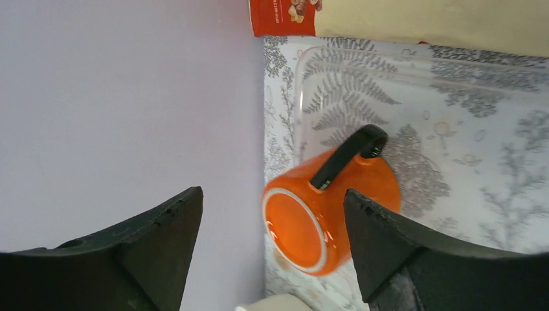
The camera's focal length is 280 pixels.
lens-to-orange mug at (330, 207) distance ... 7 inches.
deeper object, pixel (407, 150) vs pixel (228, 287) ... Pixel (228, 287).
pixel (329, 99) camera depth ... 10 inches.
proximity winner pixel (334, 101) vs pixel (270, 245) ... Pixel (334, 101).
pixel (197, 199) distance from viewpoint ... 5 inches.
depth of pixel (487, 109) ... 7 inches.
